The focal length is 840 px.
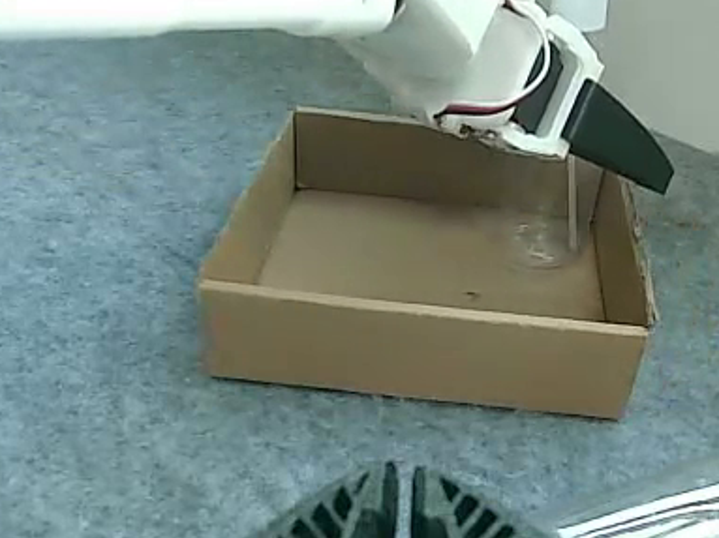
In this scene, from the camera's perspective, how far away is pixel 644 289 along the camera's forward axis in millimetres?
291

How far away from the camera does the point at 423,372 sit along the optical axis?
0.958 ft

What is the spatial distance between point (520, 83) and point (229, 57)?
32.9cm

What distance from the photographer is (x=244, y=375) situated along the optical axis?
0.305 m

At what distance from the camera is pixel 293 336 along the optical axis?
0.291 metres

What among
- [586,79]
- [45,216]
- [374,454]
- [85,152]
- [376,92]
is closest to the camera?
[374,454]

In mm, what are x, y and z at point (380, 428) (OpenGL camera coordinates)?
(7, -55, -290)

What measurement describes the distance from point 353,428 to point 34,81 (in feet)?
1.132

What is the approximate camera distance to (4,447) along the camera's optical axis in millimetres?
282

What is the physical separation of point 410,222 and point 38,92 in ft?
0.811

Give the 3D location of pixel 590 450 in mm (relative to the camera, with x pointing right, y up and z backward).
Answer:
(79, -63, -282)

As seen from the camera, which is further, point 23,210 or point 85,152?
point 85,152

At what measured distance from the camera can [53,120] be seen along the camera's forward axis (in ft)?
1.594

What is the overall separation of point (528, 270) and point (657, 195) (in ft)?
0.373

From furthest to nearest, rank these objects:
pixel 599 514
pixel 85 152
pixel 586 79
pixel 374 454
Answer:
pixel 85 152 → pixel 586 79 → pixel 374 454 → pixel 599 514

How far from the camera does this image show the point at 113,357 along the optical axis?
0.321m

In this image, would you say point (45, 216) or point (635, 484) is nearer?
point (635, 484)

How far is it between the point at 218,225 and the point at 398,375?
0.142m

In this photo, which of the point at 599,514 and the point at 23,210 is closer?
the point at 599,514

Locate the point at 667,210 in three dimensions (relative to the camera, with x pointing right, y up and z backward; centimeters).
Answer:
(15.9, 3.1, -42.6)

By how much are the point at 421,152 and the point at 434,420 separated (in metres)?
0.156

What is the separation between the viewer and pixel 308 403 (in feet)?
0.985

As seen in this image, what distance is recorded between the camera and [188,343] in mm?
327
